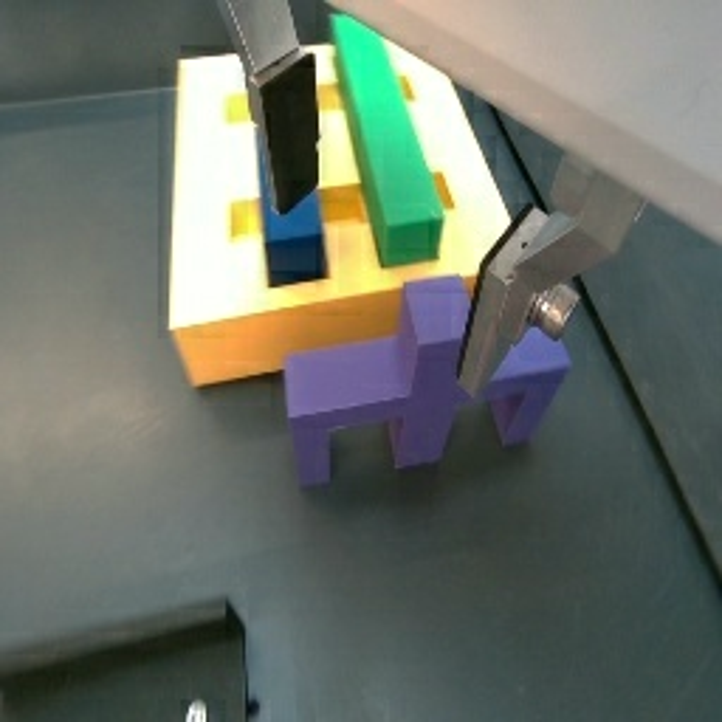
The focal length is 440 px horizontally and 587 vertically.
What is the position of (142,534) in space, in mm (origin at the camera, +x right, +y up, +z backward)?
(-125, -78, -260)

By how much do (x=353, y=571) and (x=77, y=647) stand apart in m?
0.137

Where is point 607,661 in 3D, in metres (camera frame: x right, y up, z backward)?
(0.140, -0.124, -0.239)

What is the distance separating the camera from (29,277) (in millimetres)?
341

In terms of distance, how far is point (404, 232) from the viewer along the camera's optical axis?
26.9cm

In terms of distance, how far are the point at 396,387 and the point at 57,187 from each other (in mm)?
348

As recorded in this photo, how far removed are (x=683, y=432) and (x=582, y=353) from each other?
0.074 m

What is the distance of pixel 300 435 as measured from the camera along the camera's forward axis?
0.769 ft

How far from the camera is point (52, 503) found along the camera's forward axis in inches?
10.47

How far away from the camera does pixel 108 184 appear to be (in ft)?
1.283

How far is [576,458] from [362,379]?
0.161 meters

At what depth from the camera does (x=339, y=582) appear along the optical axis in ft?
0.827

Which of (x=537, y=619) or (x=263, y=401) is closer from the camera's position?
(x=537, y=619)

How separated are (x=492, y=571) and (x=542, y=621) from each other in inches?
1.30

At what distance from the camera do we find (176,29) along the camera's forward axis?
43.4cm

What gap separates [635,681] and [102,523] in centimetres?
30.9

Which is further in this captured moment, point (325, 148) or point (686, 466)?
point (325, 148)

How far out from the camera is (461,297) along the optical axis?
0.707ft

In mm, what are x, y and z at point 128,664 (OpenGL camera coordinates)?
(-112, -114, -217)

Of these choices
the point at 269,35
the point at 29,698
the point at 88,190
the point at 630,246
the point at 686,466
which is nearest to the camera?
the point at 269,35

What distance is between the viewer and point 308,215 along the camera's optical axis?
0.868 feet

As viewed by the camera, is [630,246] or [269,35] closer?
[269,35]

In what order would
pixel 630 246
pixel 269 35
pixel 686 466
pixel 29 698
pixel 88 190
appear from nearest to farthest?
1. pixel 269 35
2. pixel 29 698
3. pixel 686 466
4. pixel 630 246
5. pixel 88 190
